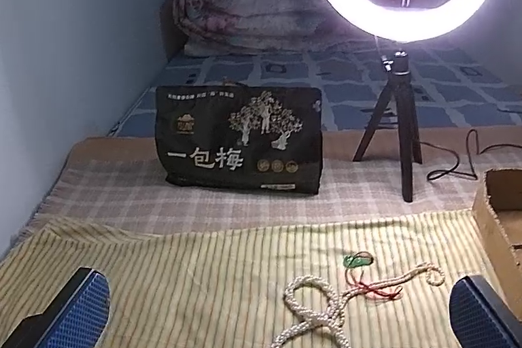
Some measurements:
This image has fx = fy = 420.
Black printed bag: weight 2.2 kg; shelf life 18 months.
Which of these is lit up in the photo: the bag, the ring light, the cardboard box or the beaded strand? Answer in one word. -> Light
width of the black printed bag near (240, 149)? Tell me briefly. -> Best guess: 145 mm.
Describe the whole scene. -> A black bag printed with white trees and Chinese characters stands on layered cloths, next to a lit ring light on a small tripod. A beaded strand with red cord and a green piece lies on a striped yellow cloth in front, and part of a cardboard box is at the right. Two blue gripper fingers show at the bottom corners, and folded bedding is at the back.
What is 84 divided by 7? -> 84 divided by 7 is 12.
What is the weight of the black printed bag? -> 2.2 kg
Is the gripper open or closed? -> The gripper is open, with its two blue-padded fingers far apart.
